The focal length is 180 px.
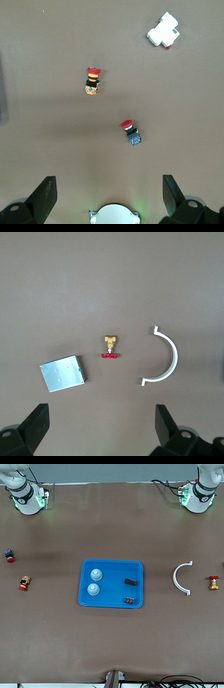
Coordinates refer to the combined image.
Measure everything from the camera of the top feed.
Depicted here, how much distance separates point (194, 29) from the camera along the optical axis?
1.632 feet

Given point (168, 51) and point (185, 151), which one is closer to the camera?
point (168, 51)

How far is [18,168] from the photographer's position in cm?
67.8

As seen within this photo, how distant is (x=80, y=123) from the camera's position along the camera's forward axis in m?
0.61

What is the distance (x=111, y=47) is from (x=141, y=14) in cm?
12.4

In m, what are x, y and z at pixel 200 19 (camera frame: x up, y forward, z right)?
(0.258, 0.489, 0.247)

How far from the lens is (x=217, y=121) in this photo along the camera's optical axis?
0.56 metres

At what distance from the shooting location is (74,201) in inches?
27.39

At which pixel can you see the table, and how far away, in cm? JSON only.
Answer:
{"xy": [106, 184], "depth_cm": 66.1}

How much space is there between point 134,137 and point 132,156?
89 mm

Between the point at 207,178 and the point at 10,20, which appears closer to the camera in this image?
the point at 10,20

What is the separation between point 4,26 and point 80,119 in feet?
1.16

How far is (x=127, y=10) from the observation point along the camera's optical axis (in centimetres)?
50.3

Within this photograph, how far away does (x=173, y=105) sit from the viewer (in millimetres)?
561

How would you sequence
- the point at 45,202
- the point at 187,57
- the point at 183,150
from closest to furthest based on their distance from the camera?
the point at 45,202, the point at 187,57, the point at 183,150

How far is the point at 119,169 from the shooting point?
64.0 centimetres

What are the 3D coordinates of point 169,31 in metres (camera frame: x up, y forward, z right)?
(0.218, 0.478, 0.156)

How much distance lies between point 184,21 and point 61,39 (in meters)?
0.36
